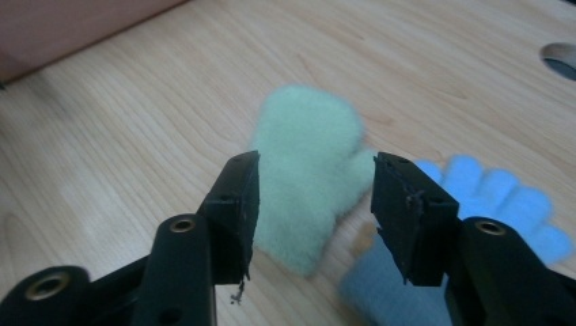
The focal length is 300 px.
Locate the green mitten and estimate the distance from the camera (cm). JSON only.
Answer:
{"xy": [306, 177], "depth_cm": 16.7}

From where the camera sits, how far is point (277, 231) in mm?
153

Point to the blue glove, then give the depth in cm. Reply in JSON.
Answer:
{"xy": [492, 196], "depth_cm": 17.4}

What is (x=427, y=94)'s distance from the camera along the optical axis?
22.8 cm

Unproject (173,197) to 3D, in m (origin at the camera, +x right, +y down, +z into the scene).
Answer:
(-0.071, 0.022, 0.182)

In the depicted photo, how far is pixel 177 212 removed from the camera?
6.98 inches

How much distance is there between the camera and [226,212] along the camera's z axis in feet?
0.234

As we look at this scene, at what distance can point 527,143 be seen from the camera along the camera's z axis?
204mm

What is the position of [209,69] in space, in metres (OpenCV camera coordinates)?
(-0.063, -0.075, 0.240)

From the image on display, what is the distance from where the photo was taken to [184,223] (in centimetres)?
7.0

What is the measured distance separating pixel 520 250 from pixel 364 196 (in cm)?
12.3

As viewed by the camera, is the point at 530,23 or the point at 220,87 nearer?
the point at 220,87

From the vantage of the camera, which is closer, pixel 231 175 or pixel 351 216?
pixel 231 175

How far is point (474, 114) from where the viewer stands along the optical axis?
0.713ft

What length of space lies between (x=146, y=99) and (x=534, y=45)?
0.332 meters

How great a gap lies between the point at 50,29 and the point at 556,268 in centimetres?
37.0

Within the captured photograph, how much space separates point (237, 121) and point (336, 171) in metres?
0.085

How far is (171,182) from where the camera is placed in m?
0.188

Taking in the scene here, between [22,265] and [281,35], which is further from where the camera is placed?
[281,35]
